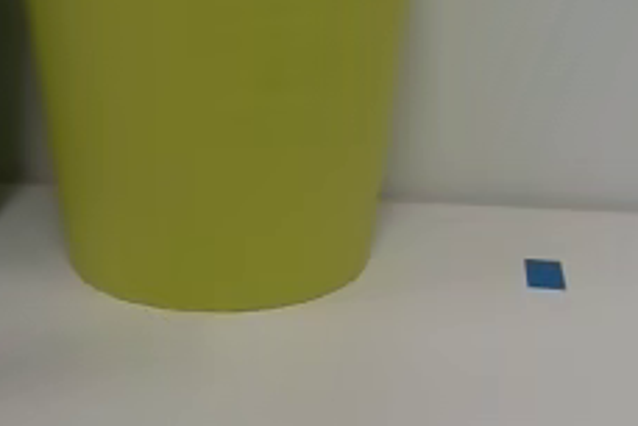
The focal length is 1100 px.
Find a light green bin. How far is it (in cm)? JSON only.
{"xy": [218, 12], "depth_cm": 44.5}
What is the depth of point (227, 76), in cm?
45.9
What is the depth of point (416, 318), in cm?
51.2
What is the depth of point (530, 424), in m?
0.428
